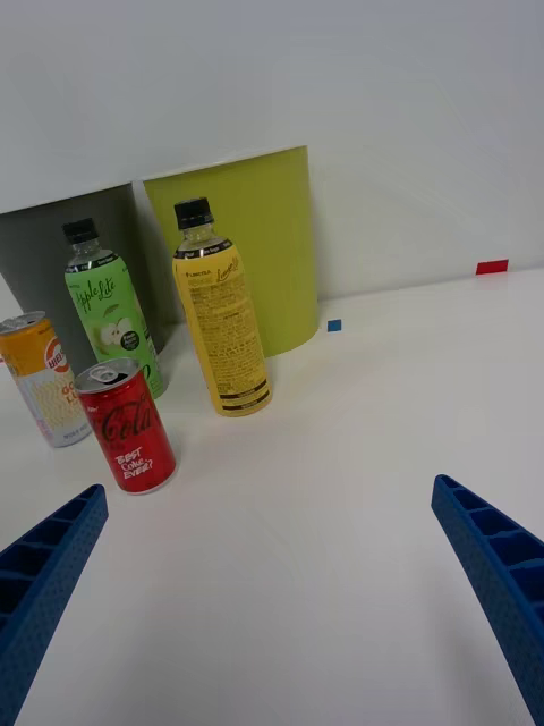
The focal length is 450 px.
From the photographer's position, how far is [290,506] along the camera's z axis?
0.329 m

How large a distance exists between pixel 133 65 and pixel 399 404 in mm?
534

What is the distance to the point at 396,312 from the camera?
0.605m

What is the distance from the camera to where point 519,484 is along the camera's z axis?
0.306m

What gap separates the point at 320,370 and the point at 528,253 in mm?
396

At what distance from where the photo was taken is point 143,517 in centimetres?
34.8

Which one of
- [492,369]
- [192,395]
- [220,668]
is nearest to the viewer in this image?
[220,668]

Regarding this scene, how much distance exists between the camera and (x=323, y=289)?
2.283ft

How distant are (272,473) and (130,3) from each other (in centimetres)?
57.5

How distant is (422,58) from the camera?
1.779ft

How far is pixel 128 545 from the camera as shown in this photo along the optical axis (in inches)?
12.81

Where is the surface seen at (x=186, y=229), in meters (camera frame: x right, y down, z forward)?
(-0.072, -0.115, 0.380)

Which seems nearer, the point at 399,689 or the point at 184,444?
the point at 399,689

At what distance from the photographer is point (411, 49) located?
21.19 inches

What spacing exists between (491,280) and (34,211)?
600mm

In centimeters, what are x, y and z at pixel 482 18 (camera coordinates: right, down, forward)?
(25.0, -40.8, 52.1)

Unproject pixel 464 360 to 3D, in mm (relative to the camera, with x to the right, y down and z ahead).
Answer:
(203, -4, 464)

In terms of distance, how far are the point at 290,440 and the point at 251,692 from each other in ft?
0.666

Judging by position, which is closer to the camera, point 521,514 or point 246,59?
point 521,514

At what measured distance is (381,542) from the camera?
0.939 feet

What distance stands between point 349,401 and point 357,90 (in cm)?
40.7

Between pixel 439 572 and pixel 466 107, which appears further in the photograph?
pixel 466 107

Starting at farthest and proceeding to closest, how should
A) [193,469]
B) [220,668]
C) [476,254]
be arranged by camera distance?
[476,254] > [193,469] > [220,668]
